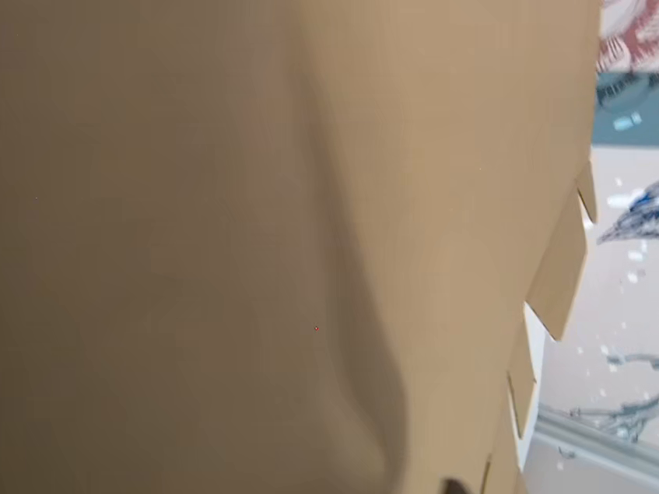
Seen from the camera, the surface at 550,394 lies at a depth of 92 cm.
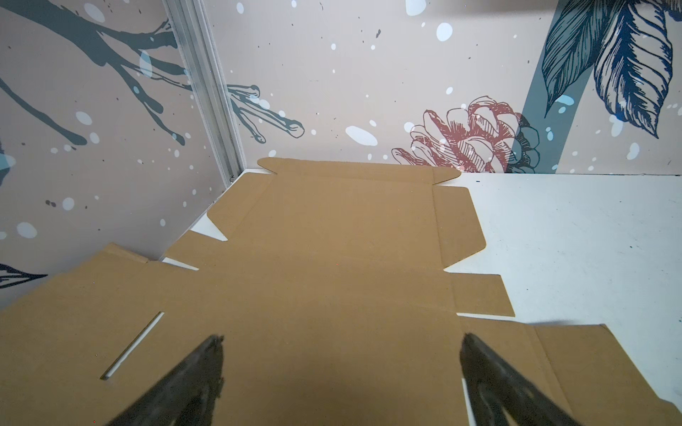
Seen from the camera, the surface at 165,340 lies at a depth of 21 cm.
